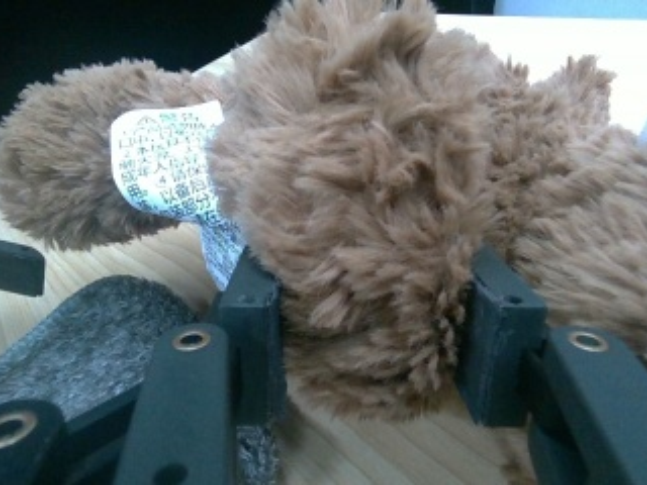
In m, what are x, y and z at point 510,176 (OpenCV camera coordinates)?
(0.040, -0.014, 0.093)

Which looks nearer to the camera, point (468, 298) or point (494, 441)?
point (468, 298)

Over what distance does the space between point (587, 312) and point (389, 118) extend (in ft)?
0.169

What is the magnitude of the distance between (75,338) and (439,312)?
0.607ft

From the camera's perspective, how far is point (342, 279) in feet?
0.261

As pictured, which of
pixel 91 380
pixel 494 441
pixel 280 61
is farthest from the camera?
pixel 91 380

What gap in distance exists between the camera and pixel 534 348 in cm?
7.3

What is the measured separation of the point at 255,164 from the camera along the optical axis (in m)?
0.083

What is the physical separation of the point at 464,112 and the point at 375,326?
0.043 metres

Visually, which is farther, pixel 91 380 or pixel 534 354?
pixel 91 380

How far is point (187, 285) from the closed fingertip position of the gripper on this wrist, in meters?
0.163

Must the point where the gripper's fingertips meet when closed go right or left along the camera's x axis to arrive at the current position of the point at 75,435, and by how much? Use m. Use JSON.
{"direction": "left", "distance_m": 0.041}

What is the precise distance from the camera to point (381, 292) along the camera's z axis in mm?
79

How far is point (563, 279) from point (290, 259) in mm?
53

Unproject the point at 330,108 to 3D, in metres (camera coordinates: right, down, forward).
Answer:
(0.001, -0.025, 0.083)

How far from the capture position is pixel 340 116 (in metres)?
0.080

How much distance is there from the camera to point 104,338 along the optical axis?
200 mm

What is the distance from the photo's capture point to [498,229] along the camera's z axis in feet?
0.303

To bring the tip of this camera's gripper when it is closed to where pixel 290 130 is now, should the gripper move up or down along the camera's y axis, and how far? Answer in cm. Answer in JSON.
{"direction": "up", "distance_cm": 2.8}

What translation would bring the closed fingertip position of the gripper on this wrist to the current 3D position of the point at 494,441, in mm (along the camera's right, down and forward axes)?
(49, 62, 37)

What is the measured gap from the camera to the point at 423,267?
0.080m

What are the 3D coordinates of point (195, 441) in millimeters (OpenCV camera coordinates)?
(-14, 23, 49)

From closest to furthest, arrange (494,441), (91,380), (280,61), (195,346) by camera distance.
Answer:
(195,346)
(280,61)
(494,441)
(91,380)

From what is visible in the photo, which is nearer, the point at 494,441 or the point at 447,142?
the point at 447,142

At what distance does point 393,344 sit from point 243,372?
27mm

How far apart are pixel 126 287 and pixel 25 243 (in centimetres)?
17.9

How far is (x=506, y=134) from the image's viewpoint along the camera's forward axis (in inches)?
3.65
